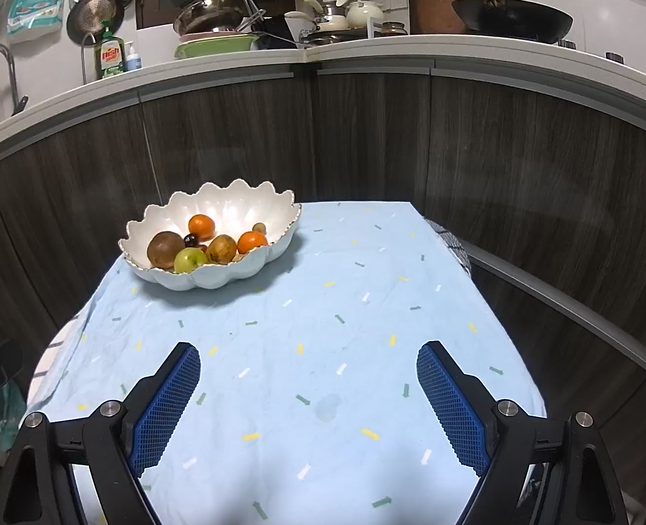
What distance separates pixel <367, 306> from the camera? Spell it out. thirty-six centimetres
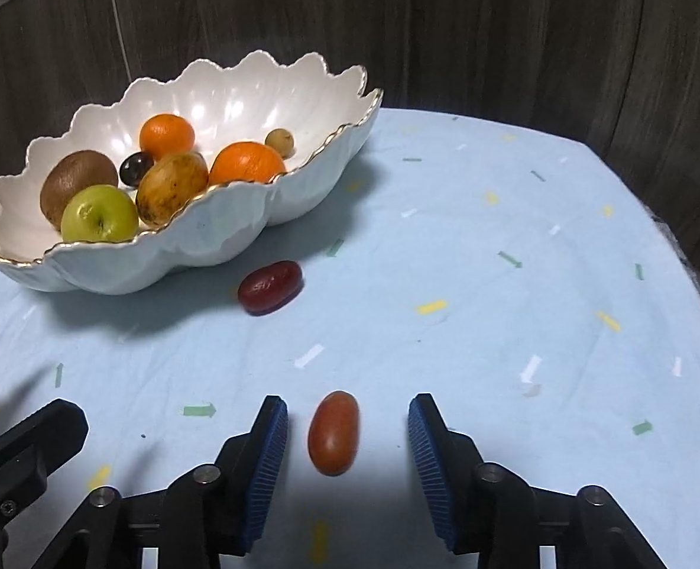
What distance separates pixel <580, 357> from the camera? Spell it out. fourteen centimetres
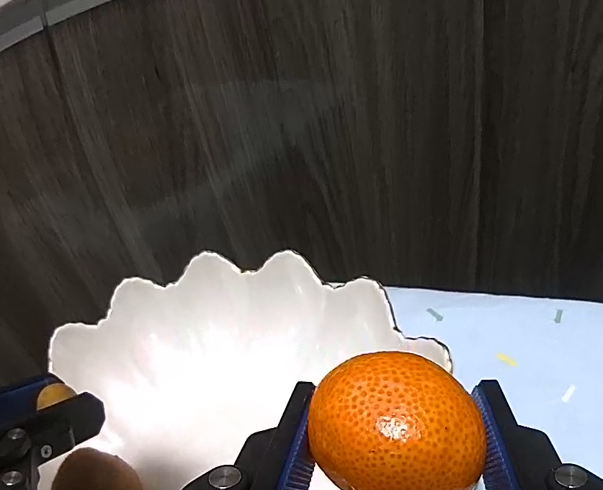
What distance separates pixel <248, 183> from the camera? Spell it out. forty-six centimetres
